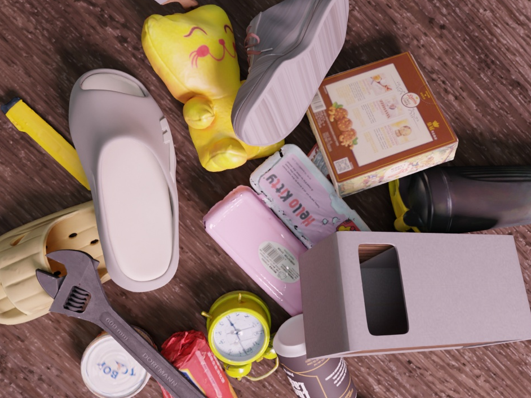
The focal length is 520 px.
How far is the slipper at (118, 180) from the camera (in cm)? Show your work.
Edge pixels: (102, 69), (161, 287)
True span parallel to the image plane ~ 25.4 cm
Span in pixels = sqrt((161 - 102)**2 + (287 - 69)**2) = 226 px
Distance = focal length * true span / span in pixels = 520 * 25.4 / 226 = 58.4 cm
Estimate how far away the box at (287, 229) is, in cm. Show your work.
Edge pixels: (208, 210), (302, 309)
True span parallel to the image plane ~ 16.8 cm
Span in pixels = sqrt((302 - 208)**2 + (309 - 210)**2) = 137 px
Distance = focal length * true span / span in pixels = 520 * 16.8 / 137 = 63.8 cm
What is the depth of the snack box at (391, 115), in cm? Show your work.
Edge pixels: (317, 144), (437, 103)
True span parallel to the image plane ~ 15.1 cm
Span in pixels = sqrt((437 - 317)**2 + (144 - 103)**2) = 127 px
Distance = focal length * true span / span in pixels = 520 * 15.1 / 127 = 61.8 cm
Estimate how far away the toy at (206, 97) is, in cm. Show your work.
Edge pixels: (173, 14), (241, 166)
True span parallel to the image plane ~ 19.7 cm
Span in pixels = sqrt((241 - 173)**2 + (166 - 14)**2) = 167 px
Distance = focal length * true span / span in pixels = 520 * 19.7 / 167 = 61.3 cm
